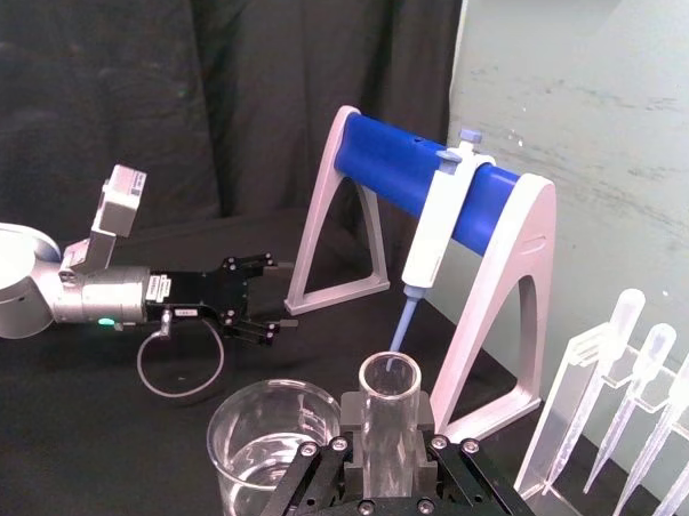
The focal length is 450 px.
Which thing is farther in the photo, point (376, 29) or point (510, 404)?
point (376, 29)

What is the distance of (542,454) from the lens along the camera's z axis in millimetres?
358

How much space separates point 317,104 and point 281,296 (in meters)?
0.42

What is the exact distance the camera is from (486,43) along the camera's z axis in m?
0.84

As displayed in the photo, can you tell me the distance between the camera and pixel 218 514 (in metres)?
0.38

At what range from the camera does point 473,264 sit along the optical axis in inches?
39.72

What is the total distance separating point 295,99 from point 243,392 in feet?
2.16

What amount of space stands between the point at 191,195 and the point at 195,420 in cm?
51.6

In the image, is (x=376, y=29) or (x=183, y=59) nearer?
(x=183, y=59)

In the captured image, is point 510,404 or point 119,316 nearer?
point 119,316

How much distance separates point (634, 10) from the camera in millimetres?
606

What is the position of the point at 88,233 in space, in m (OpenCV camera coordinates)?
(-0.474, -0.045, 0.834)

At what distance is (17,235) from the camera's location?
1.415 feet

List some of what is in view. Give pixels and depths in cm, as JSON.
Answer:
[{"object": "tube", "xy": [391, 413], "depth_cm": 12.7}]

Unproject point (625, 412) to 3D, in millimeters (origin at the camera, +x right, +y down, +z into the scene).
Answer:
(189, 104, 297)

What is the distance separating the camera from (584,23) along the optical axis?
67.2 centimetres

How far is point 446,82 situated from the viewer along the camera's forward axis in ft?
3.02

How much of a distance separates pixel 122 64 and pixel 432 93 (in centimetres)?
57.3
